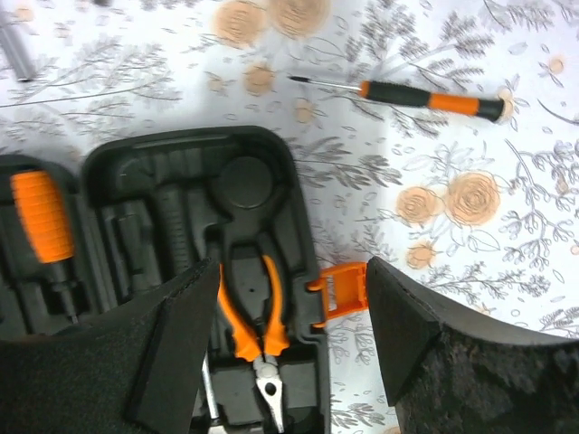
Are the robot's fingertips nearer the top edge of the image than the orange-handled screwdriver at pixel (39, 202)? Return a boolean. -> False.
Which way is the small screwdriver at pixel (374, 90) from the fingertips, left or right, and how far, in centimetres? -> Best guess: 5.4 cm to the right.
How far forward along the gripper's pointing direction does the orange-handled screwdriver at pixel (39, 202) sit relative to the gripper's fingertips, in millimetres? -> 75 mm.
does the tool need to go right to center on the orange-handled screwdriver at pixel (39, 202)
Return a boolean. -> false
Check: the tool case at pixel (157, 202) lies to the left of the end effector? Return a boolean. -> true
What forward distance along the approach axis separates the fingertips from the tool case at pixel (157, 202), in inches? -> Estimated 3.2 in.
